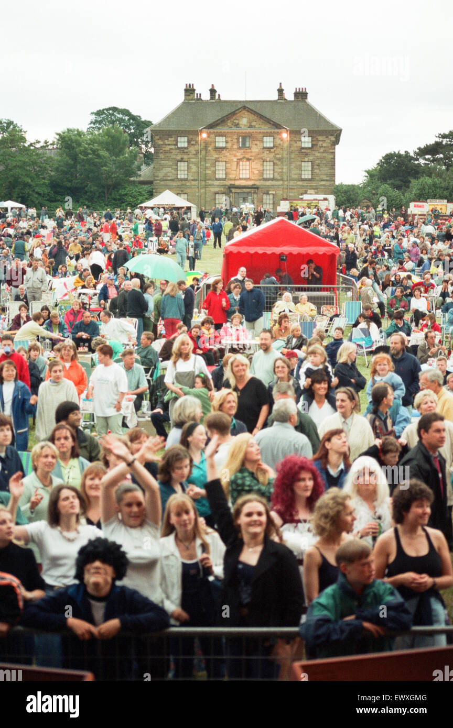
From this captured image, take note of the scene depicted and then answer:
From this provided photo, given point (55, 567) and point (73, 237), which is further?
point (73, 237)

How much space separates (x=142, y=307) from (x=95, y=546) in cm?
1085

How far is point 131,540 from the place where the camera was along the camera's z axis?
467 cm

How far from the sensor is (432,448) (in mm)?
6199

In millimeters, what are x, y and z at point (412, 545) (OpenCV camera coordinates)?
(989, 964, 4746)

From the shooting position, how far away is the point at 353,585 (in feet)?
13.9

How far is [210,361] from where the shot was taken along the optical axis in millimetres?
12875

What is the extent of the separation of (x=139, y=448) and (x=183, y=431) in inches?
15.7

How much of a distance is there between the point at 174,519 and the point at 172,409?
14.0 feet

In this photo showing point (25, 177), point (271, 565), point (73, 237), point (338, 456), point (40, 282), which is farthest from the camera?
point (25, 177)

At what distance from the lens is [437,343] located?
13.8 meters

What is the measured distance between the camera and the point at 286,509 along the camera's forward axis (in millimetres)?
5223

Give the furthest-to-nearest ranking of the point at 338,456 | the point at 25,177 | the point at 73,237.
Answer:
1. the point at 25,177
2. the point at 73,237
3. the point at 338,456

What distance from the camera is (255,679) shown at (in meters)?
4.19

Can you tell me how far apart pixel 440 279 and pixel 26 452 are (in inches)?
658

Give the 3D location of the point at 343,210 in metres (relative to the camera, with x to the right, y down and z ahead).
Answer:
(6.79, -8.93, 52.06)

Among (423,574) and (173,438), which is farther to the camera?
(173,438)

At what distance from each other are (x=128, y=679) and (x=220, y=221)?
132 ft

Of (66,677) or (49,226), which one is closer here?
(66,677)

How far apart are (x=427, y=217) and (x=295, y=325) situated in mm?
32800

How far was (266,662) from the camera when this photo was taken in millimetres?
4172

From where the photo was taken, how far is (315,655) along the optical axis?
4090 mm

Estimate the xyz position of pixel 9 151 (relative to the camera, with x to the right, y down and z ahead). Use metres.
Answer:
(-15.37, -15.07, 63.25)
